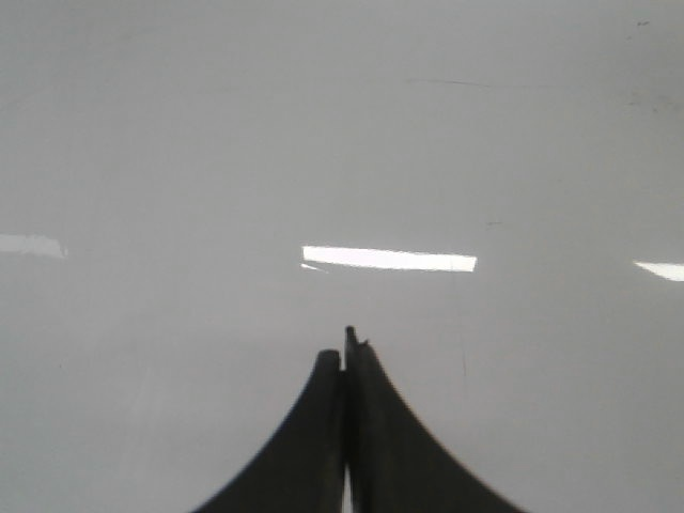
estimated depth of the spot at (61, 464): 342 millimeters.
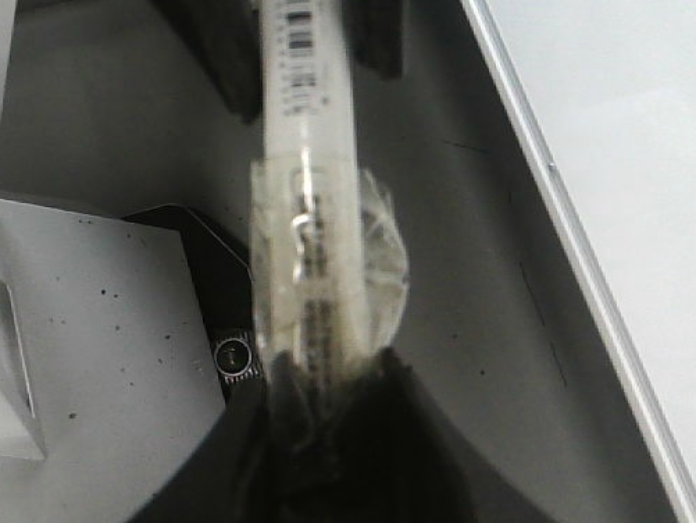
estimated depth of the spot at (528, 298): 1091 millimeters.
